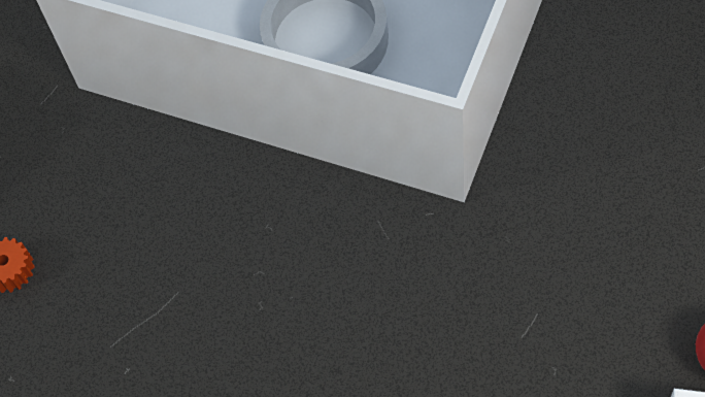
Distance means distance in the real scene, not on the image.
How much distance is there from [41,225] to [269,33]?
0.212 m

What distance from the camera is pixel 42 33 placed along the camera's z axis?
39.36 inches

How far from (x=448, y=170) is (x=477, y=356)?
12.2 centimetres

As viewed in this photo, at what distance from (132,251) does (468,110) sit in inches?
10.10

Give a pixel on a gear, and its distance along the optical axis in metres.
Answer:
(5, 265), 0.890 metres

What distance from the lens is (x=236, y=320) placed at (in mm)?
875

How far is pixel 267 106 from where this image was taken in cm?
88.8

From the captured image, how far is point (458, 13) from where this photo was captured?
973mm

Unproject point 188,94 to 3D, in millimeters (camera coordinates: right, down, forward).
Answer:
(-114, -72, 915)

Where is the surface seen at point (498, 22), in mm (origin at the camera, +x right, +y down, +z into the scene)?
(91, -110, 827)

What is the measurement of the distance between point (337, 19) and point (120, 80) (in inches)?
6.61

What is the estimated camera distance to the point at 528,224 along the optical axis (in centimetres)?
89.1

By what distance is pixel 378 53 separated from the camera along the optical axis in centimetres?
94.6

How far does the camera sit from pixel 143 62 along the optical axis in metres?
0.898

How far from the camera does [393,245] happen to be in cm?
89.1
